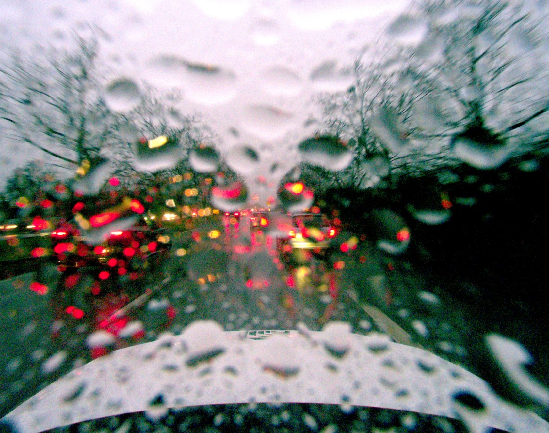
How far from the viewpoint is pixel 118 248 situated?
268 inches

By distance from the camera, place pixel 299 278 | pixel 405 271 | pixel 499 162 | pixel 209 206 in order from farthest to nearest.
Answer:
pixel 209 206 > pixel 499 162 > pixel 299 278 > pixel 405 271

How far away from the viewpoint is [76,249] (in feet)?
21.0

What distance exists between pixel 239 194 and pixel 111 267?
5956 cm

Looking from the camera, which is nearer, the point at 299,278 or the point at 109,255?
the point at 109,255

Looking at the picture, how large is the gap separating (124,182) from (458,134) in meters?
23.8

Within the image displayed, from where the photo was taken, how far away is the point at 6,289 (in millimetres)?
5856

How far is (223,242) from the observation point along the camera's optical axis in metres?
50.4

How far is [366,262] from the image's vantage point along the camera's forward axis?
9368mm

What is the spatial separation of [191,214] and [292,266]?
3425 centimetres

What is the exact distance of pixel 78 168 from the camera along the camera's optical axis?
55.7 ft

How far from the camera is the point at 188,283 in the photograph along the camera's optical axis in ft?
22.0

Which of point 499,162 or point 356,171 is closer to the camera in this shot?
point 499,162

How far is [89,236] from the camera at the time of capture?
6.12m

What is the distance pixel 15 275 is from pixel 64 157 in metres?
11.5

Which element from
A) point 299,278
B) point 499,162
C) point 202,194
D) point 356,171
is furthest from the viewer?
point 202,194

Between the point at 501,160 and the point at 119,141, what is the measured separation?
57.6 feet

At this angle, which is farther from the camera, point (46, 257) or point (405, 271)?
point (405, 271)

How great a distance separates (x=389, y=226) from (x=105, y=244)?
1637 centimetres

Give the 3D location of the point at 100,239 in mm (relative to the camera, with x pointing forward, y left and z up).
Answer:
(6582, 3726, -483)

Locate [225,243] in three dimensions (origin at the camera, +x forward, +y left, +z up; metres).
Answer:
(50.41, 7.90, -4.31)

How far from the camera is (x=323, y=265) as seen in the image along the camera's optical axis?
9.50m

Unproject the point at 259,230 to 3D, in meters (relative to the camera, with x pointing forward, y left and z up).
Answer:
(24.93, 1.25, -1.07)
